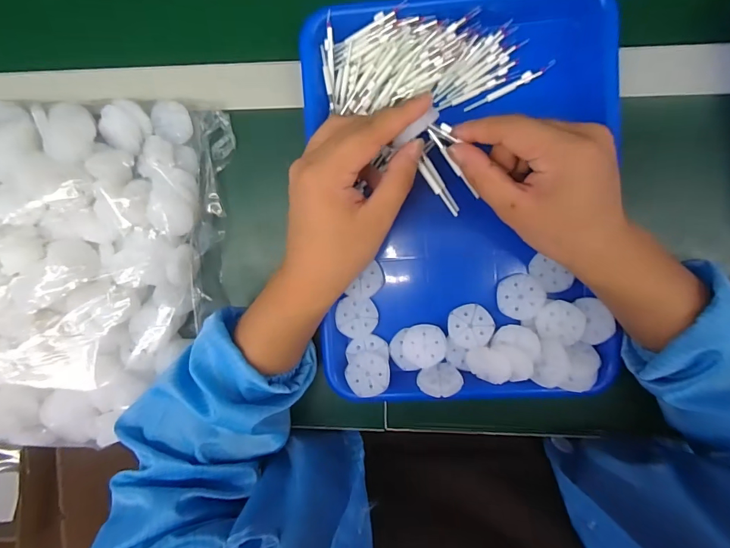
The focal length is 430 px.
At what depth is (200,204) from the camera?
1.252ft

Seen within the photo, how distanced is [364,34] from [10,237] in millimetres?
337

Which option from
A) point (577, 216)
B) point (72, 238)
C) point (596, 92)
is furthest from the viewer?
point (72, 238)

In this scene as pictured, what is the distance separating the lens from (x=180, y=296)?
1.246ft

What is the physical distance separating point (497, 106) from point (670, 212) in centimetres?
20.2

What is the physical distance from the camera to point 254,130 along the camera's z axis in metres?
0.41

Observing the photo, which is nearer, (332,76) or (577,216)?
(577,216)

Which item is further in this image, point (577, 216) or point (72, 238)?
point (72, 238)

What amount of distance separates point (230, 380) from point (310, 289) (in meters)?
0.10

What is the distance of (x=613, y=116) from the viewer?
334 millimetres

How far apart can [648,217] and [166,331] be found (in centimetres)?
47.3

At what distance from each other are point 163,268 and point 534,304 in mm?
321

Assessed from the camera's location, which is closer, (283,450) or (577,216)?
(577,216)

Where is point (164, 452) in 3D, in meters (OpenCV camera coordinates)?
(-0.157, 0.139, 0.332)

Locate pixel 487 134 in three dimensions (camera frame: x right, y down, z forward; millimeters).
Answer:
(82, -92, 282)

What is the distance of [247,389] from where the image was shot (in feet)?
1.06

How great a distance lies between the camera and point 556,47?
344 mm

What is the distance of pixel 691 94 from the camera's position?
0.37m

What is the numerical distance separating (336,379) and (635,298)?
0.787ft

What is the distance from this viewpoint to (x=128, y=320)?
0.38 metres

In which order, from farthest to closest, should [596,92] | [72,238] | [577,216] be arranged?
1. [72,238]
2. [596,92]
3. [577,216]

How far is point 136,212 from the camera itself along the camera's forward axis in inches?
14.45

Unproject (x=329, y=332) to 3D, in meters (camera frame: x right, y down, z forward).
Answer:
(-0.031, 0.051, 0.372)
